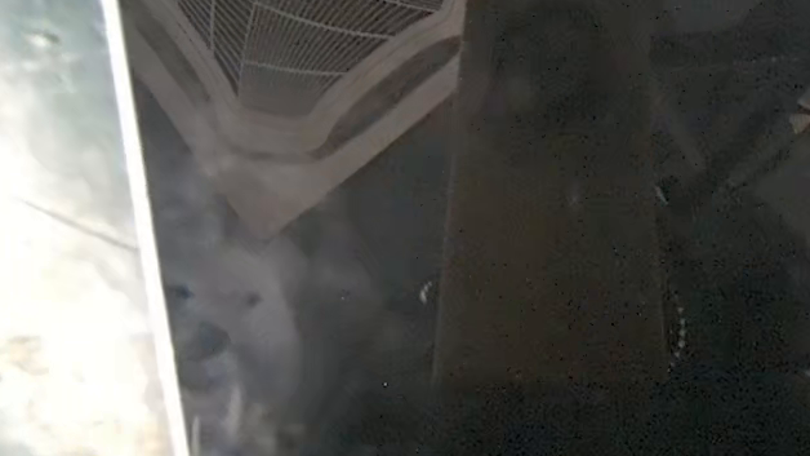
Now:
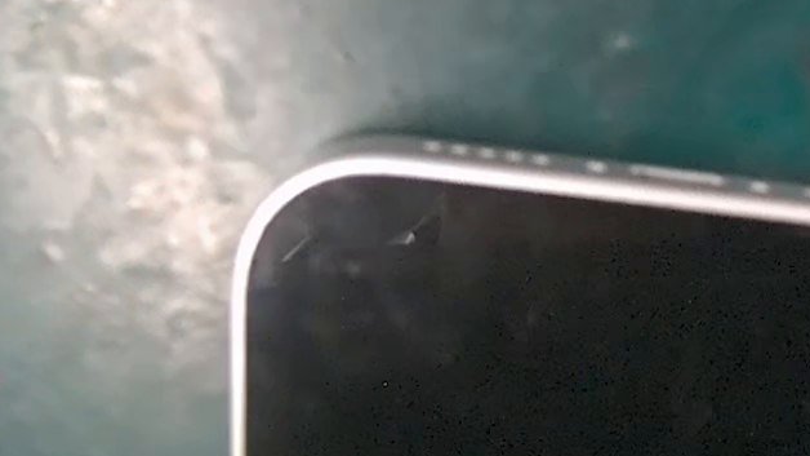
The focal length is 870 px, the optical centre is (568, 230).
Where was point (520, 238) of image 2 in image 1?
moved
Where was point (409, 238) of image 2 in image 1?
moved
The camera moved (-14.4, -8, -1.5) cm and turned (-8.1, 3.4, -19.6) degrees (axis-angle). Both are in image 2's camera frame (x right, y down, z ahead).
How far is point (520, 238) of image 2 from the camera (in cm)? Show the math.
Match in image 1: it moved, so can't triangulate
Estimated depth ≈ 7.5 cm
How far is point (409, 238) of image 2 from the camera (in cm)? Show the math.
Match in image 1: it moved, so can't triangulate
Estimated depth ≈ 7.4 cm
